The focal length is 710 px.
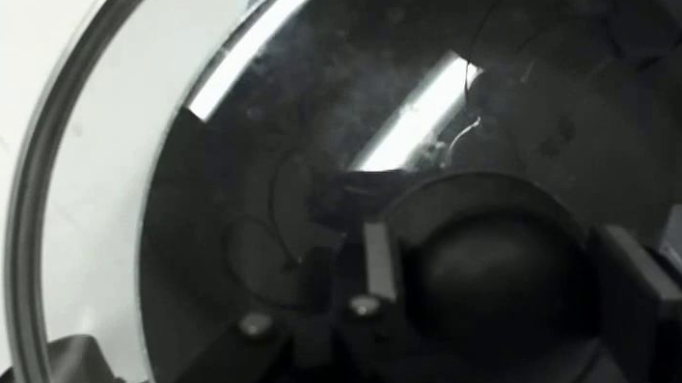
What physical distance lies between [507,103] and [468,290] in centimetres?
8.1

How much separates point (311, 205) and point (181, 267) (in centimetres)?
4.7

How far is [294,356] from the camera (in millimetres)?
118

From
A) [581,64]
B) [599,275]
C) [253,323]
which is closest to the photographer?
[253,323]

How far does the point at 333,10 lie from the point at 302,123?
1.43 inches

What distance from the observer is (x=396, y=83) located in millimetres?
221

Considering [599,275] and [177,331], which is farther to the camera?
[177,331]

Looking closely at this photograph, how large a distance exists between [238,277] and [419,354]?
129 millimetres

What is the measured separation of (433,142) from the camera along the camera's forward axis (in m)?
0.220

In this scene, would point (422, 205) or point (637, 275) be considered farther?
point (422, 205)

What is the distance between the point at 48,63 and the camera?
1.190 ft

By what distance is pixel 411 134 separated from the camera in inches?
8.67

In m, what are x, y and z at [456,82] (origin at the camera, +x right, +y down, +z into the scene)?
(0.036, -0.034, 0.219)

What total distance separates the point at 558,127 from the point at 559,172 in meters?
0.014

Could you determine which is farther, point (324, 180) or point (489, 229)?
point (324, 180)

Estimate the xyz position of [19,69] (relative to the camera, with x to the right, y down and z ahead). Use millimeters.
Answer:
(-163, -62, 364)

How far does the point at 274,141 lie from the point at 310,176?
0.052ft

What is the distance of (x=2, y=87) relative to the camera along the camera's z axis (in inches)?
14.38

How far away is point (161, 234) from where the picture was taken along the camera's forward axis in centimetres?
23.0

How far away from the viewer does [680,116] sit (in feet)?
0.713

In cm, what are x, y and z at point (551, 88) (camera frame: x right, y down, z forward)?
(6.5, -3.2, 21.8)

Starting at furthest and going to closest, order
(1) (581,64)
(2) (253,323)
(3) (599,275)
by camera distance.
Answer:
(1) (581,64) > (3) (599,275) > (2) (253,323)

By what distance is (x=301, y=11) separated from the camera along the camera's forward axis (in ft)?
0.730
